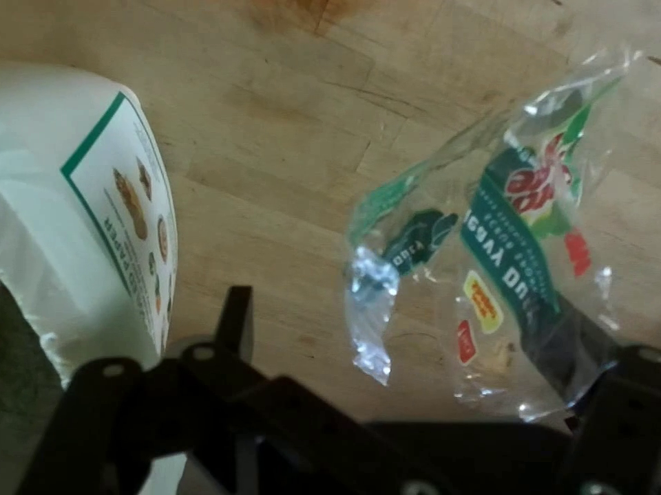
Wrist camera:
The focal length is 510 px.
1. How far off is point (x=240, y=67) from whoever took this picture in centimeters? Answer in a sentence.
The camera sees point (x=240, y=67) at a depth of 30.4 cm.
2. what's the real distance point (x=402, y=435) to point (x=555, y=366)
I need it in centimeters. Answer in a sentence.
The actual distance between point (x=402, y=435) and point (x=555, y=366) is close to 7.1 cm.
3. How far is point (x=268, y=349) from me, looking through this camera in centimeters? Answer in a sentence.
Seen from the camera, point (x=268, y=349) lies at a depth of 42.0 cm.
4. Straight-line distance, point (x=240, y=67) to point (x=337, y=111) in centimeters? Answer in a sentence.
Point (x=240, y=67) and point (x=337, y=111) are 6.6 cm apart.
